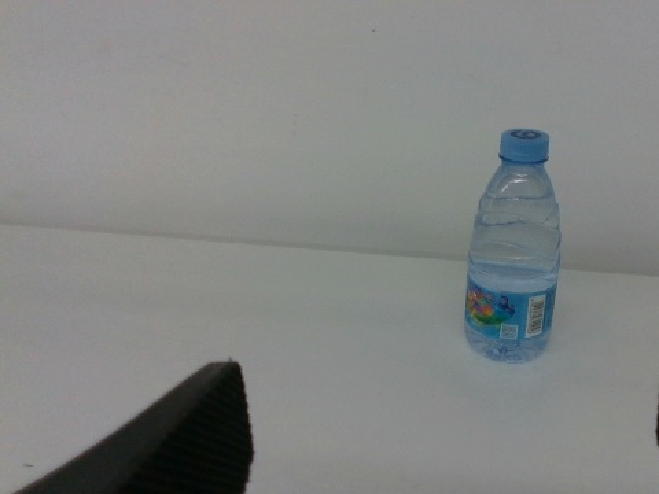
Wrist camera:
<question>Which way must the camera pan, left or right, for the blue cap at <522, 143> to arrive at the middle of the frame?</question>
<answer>right</answer>
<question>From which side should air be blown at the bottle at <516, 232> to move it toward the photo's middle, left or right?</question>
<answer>right</answer>
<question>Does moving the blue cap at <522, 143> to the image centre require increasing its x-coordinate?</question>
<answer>no</answer>
